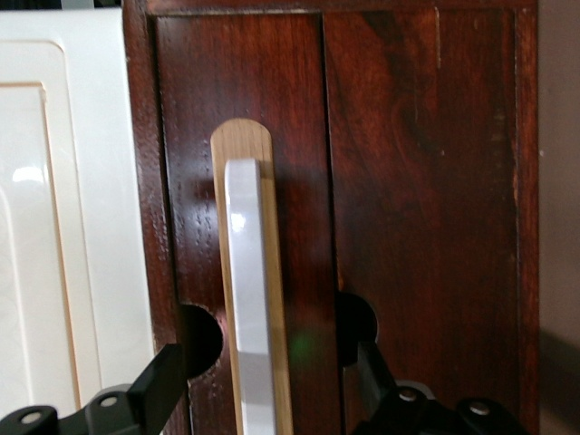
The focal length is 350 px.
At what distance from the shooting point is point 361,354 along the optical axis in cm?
13.9

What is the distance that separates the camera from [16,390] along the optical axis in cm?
17.7

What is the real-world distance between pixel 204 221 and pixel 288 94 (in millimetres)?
73

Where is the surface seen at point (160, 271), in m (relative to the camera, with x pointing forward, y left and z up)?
(0.172, 0.065, -0.024)

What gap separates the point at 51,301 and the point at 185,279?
6.7cm

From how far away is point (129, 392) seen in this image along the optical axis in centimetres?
11.2

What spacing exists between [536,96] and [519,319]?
114 millimetres

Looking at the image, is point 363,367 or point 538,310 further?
point 538,310

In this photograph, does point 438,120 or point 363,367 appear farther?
point 438,120

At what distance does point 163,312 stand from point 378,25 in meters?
0.173

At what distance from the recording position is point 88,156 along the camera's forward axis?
0.166 meters

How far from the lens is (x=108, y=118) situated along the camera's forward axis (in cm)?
16.4

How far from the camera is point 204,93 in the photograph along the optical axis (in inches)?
6.49

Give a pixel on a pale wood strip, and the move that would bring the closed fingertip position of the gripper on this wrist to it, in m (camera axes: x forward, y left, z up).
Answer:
(243, 140), offset (0.002, 0.011, 0.091)

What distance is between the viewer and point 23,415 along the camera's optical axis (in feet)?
0.314

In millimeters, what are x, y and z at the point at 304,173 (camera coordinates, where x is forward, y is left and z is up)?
(171, -6, 24)

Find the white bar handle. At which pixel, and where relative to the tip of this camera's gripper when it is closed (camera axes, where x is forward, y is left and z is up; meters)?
(249, 300), offset (-0.020, 0.005, 0.020)

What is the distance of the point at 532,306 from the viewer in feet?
0.606

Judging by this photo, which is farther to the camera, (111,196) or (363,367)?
(111,196)
